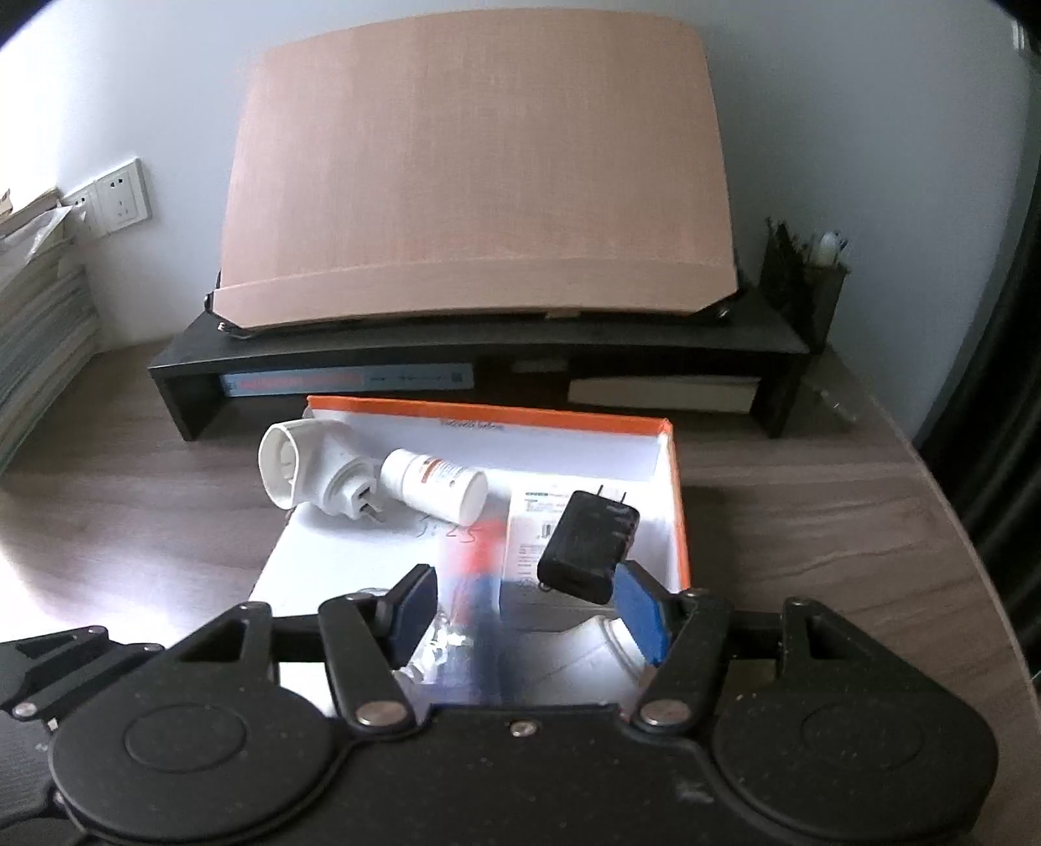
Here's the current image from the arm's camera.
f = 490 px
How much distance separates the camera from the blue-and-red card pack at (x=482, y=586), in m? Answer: 0.237 metres
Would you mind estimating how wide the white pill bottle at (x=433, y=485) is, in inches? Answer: 1.2 inches
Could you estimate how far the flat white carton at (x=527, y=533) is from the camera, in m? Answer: 0.235 metres
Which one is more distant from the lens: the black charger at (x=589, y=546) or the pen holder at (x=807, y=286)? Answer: The pen holder
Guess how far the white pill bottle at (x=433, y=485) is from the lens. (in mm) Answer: 255 millimetres
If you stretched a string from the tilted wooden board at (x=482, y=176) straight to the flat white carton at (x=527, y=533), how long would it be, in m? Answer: 0.237 metres
